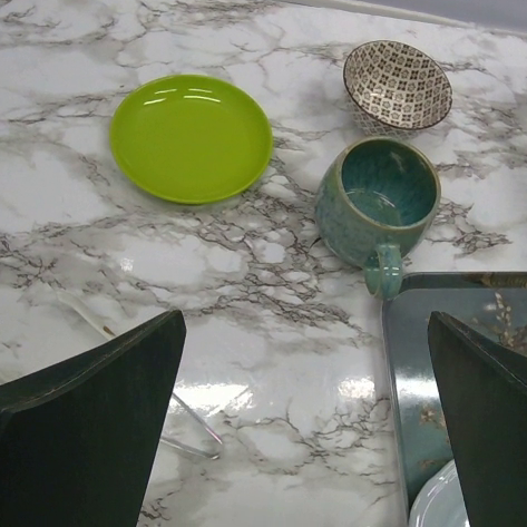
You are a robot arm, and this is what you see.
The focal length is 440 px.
Operator: If the image were rotated a full 360 degrees, which side would the dark teal mug be on, right or left?
Robot: Right
Operator: To spot the dark teal mug near the end of an edge-to-edge sweep of the photo, should the sweep begin at the left or right edge?
Robot: Left
